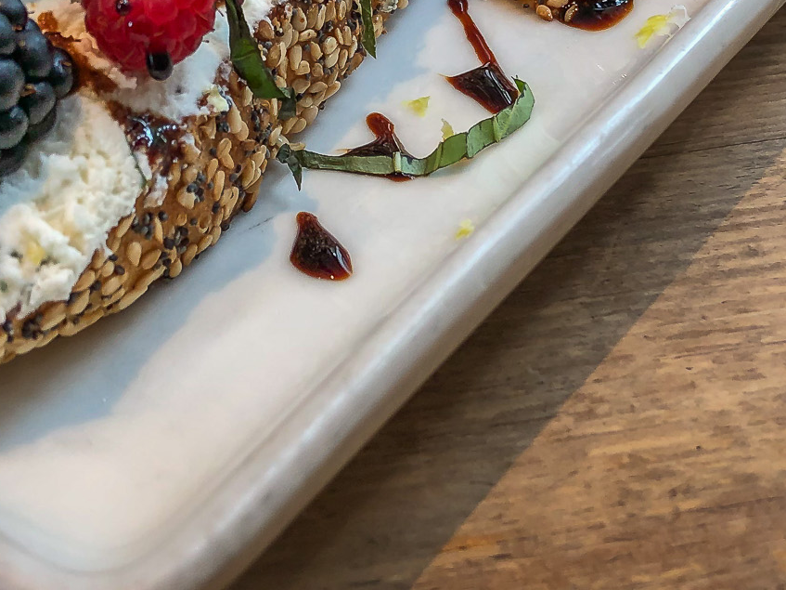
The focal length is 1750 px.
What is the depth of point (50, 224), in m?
0.19
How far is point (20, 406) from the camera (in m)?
0.19
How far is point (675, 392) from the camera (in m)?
0.20
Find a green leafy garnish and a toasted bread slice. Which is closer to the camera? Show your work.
Green leafy garnish: at (422, 163), depth ≈ 22.3 cm
Toasted bread slice: at (157, 151), depth ≈ 20.2 cm
Compare the depths: 20.2 < 22.3
Closer to the camera: toasted bread slice
